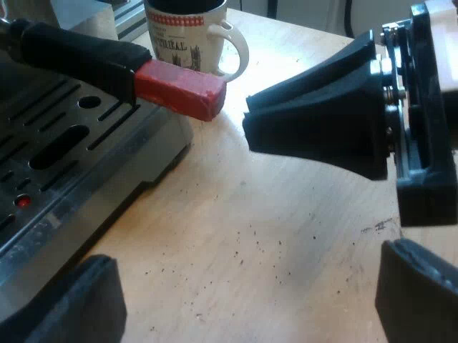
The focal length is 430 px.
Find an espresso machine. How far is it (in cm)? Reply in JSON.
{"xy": [86, 192], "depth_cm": 31.1}
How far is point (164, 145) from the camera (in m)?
0.373
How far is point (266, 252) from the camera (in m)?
0.338
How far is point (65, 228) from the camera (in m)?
0.295
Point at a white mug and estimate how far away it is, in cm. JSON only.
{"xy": [197, 36], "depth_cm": 41.8}
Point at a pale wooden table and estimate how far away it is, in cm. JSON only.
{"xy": [286, 215], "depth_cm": 36.5}
